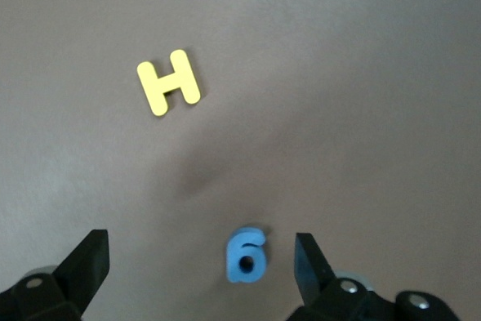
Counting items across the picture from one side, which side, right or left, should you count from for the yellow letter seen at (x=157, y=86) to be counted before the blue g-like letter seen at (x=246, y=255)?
left
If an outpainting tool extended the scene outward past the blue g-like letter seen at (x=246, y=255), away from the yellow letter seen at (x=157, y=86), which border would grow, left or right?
right
